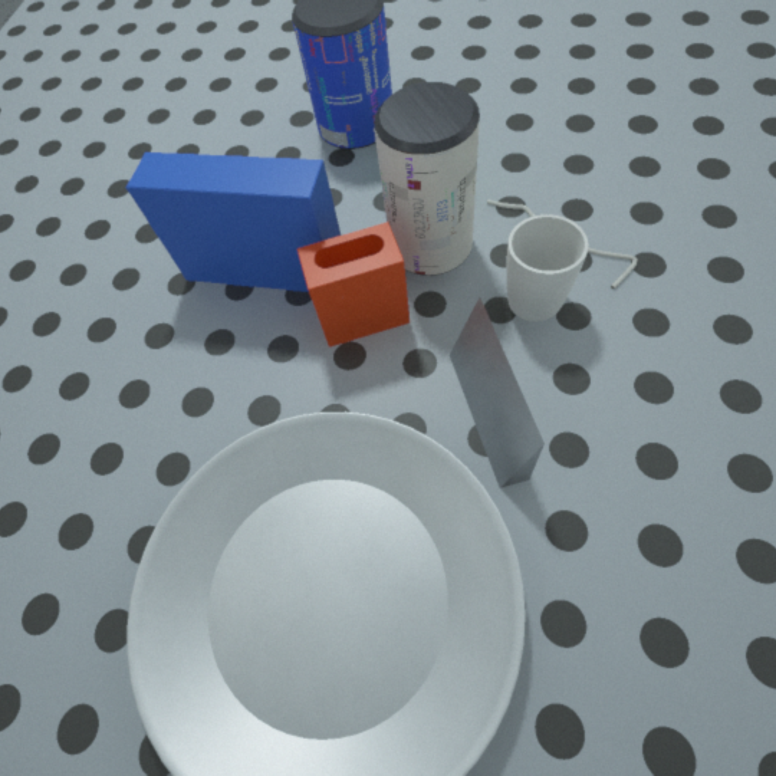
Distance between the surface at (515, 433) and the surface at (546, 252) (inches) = 5.9
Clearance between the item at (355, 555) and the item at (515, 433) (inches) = 0.7
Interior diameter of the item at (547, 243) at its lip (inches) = 1.8
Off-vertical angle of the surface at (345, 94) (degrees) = 0
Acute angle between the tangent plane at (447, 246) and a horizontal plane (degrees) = 90
